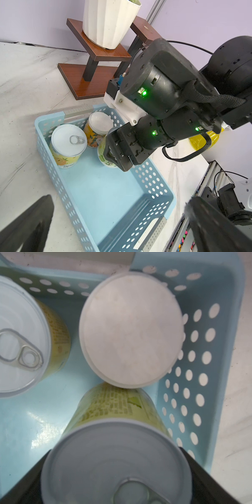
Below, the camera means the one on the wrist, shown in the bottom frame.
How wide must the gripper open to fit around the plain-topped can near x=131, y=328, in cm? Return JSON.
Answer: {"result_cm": 6}
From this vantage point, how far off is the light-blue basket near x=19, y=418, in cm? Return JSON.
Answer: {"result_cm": 16}
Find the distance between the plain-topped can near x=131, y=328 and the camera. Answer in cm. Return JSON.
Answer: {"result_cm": 9}
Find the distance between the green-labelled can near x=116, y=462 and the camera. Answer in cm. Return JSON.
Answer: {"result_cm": 7}
